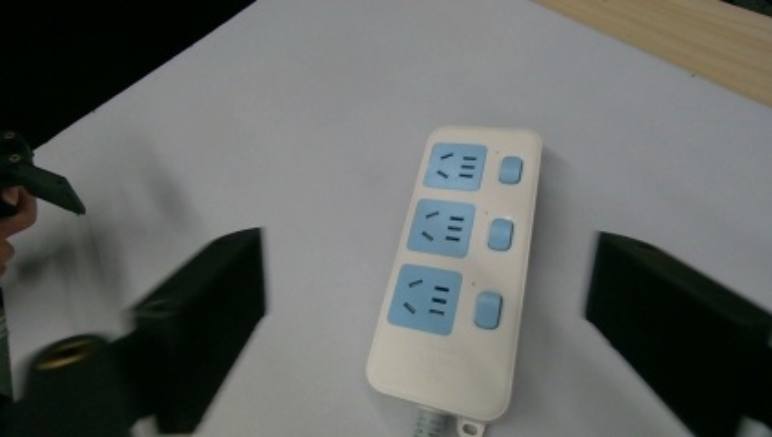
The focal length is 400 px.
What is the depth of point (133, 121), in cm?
40.6
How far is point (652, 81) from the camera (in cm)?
26.7
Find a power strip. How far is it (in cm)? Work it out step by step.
Pixel: (441, 363)
Edges: (394, 269), (524, 287)
Size in the image = sqrt((524 - 394)^2 + (287 - 269)^2) = 131 px
True size: about 6.8 cm
Distance from the camera = focal length * true size / size in the image = 400 * 6.8 / 131 = 20.8 cm
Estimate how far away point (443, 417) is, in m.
0.193
